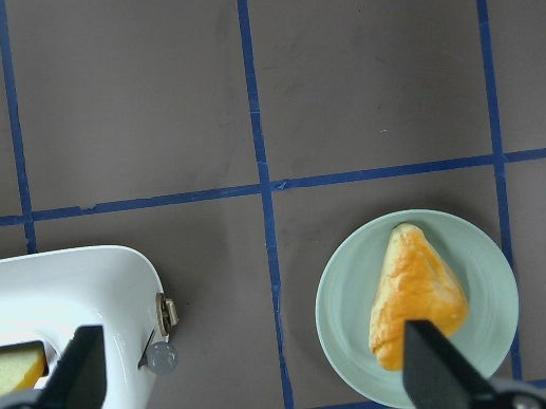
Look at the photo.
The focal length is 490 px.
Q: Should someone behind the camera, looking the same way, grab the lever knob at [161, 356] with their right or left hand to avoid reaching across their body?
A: Left
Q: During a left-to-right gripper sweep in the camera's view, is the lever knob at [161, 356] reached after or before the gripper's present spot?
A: Before
